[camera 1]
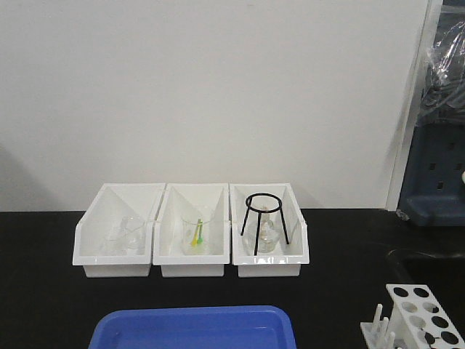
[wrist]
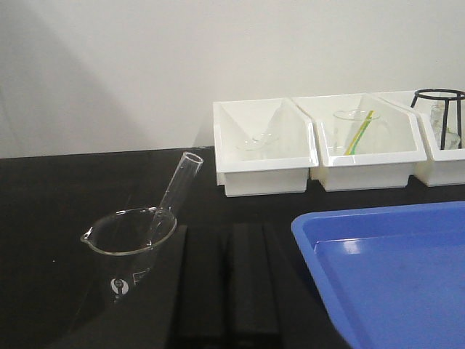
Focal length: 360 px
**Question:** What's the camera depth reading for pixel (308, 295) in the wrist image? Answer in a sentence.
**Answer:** Pixel (308, 295) in the wrist image appears at a camera distance of 79 mm.

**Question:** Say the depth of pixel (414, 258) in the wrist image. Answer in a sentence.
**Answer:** The estimated depth of pixel (414, 258) in the wrist image from the camera is 410 mm.

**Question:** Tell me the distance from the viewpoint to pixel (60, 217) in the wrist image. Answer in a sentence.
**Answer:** The distance between the lens and pixel (60, 217) in the wrist image is 542 mm.

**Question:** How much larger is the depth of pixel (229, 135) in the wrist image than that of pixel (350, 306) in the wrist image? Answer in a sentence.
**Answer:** The additional distance from the camera to pixel (229, 135) in the wrist image, beyond pixel (350, 306) in the wrist image, is 287 mm.

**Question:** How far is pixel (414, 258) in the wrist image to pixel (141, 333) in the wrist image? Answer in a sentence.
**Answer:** Taking depth into account, pixel (414, 258) in the wrist image and pixel (141, 333) in the wrist image are 423 mm apart.

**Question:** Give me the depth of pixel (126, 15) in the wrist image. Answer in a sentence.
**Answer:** The distance from the camera to pixel (126, 15) in the wrist image is 718 mm.

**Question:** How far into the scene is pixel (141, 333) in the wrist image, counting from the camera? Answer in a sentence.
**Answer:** Pixel (141, 333) in the wrist image has a depth from the camera of 64 mm.

